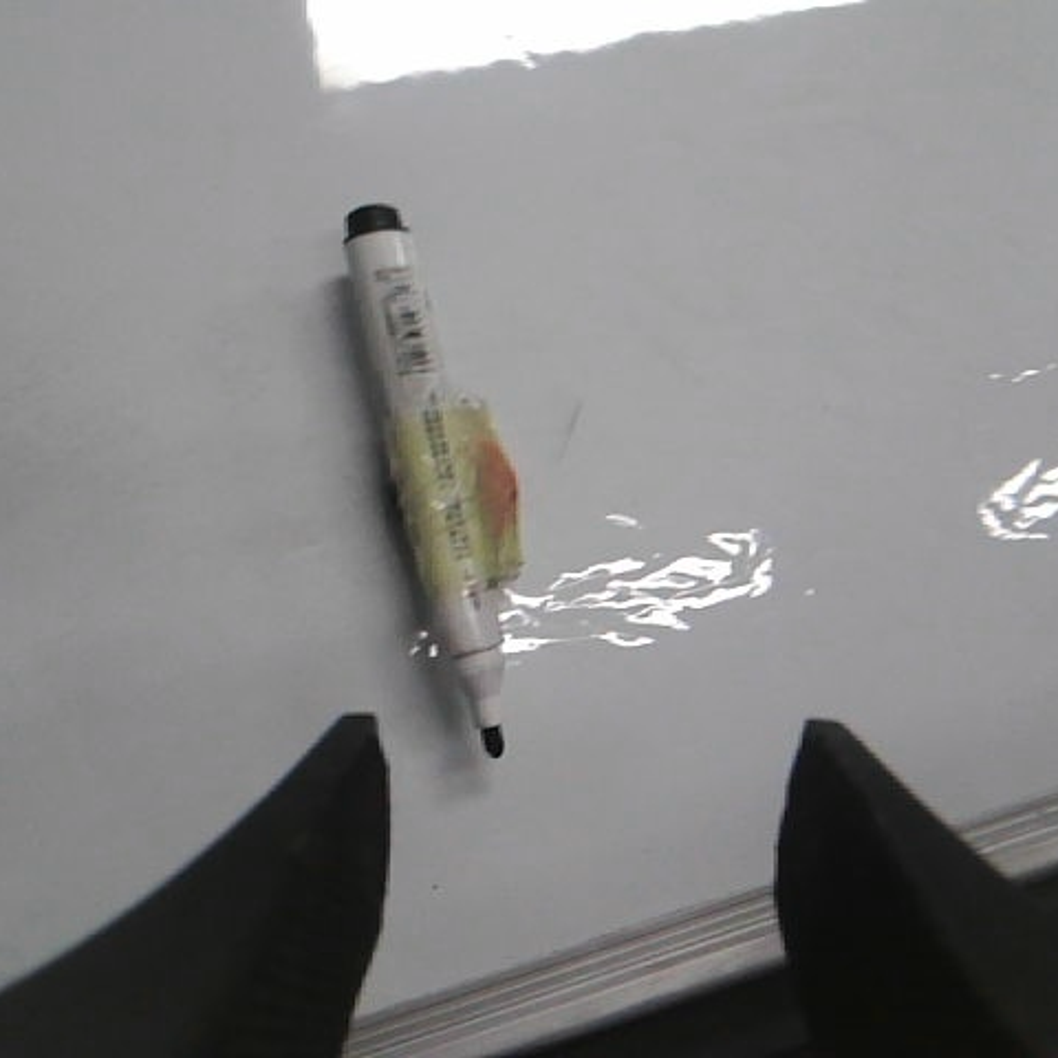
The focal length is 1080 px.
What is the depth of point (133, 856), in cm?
24.9
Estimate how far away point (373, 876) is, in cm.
10.2
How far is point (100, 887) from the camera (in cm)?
24.7
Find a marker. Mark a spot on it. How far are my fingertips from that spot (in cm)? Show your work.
Where the fingertips would meet: at (586, 793), depth: about 11.6 cm
Marker: at (452, 474), depth: about 24.3 cm
Ahead = object depth - fingertip depth = 24.3 - 11.6 = 12.7 cm
Right of the fingertips: about -3.0 cm
Down from the fingertips: about -3.5 cm
Total distance = sqrt(ahead^2 + right^2 + down^2) = sqrt(12.7^2 + (-3.0)^2 + (-3.5)^2) = 13.5 cm
